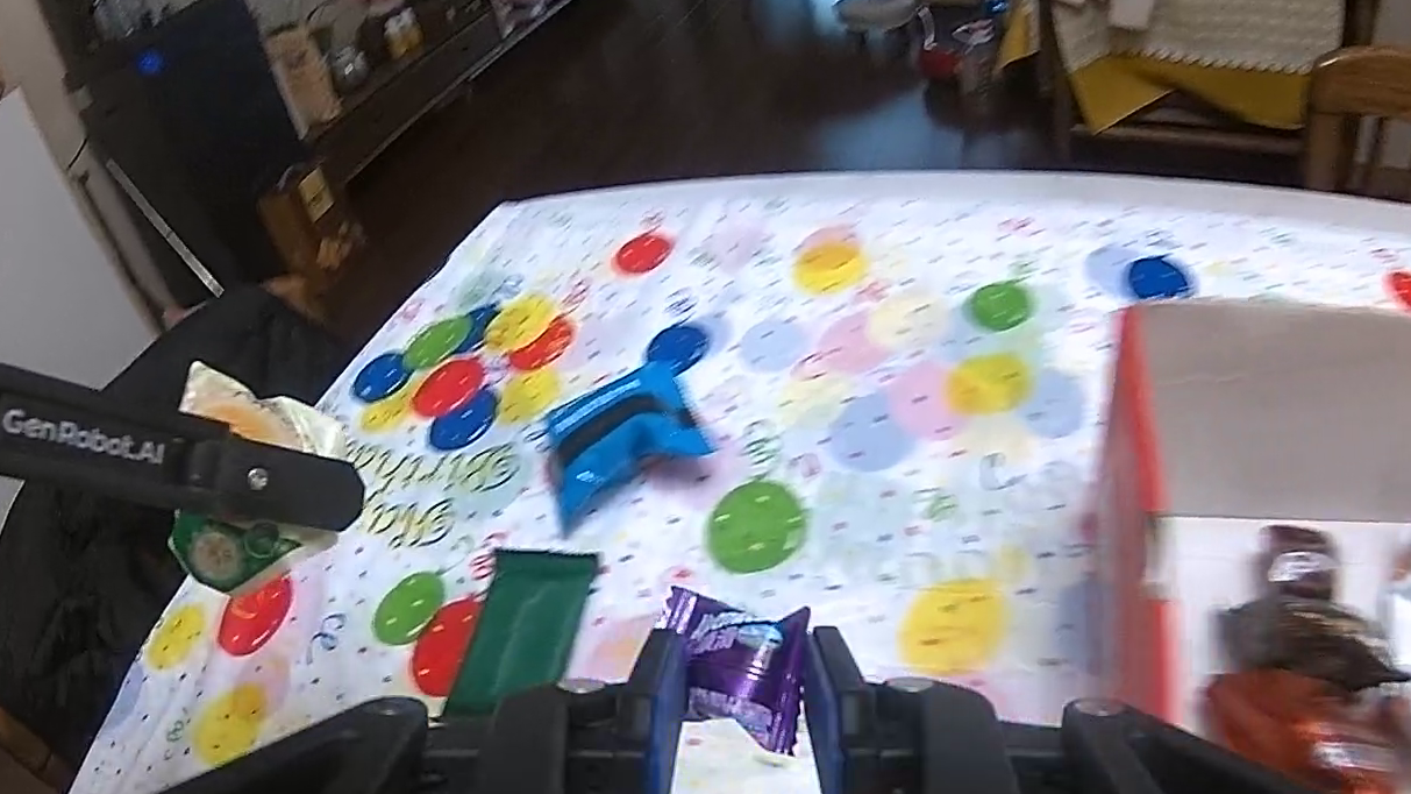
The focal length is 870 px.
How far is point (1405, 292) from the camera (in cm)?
40.6
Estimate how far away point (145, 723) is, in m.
0.34
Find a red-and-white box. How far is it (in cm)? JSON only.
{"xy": [1252, 416], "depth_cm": 29.1}
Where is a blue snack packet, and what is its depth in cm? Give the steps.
Location: (599, 437)
Opposite edges: (553, 474), (684, 403)
Apparent size = sqrt((684 - 553)**2 + (474 - 403)**2) = 149 px
True size ~ 6.8 cm
Distance from the camera = focal length * true size / apparent size = 870 * 6.8 / 149 = 39.7 cm
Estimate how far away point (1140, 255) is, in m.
0.47
